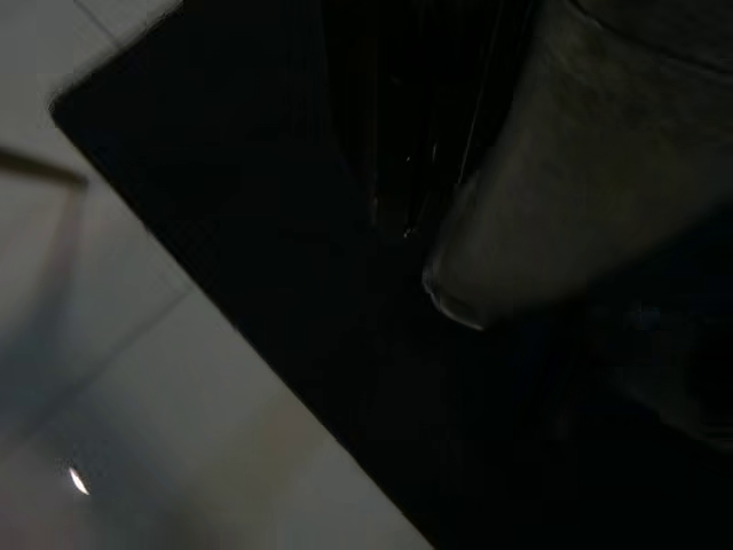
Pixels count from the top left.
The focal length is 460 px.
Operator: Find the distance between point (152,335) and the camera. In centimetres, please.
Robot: The depth is 65.0 centimeters.
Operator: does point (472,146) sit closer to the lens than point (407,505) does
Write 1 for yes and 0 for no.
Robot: 1
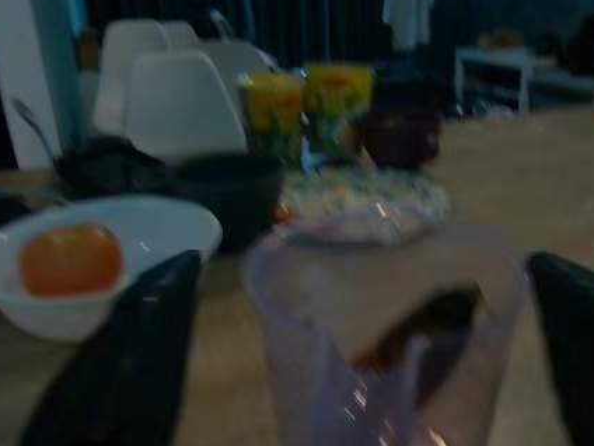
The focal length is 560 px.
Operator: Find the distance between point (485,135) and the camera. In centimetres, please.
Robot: The depth is 75.3 centimeters.
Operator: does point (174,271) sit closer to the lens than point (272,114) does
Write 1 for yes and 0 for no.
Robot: 1
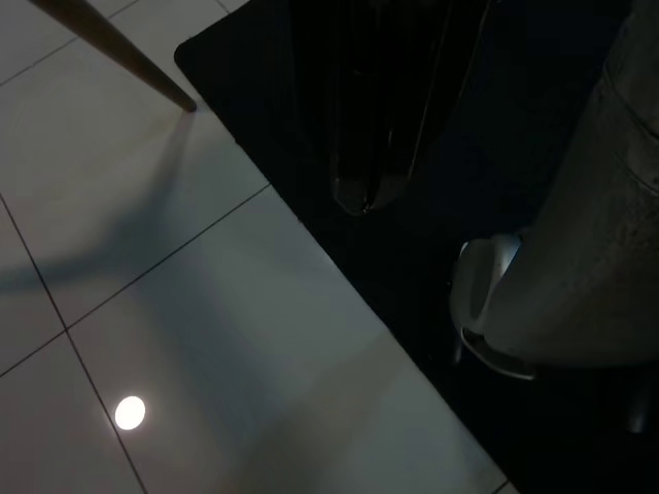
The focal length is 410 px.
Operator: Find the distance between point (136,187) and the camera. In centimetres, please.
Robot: The depth is 77.1 centimeters.
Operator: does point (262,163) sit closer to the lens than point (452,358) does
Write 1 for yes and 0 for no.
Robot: 0
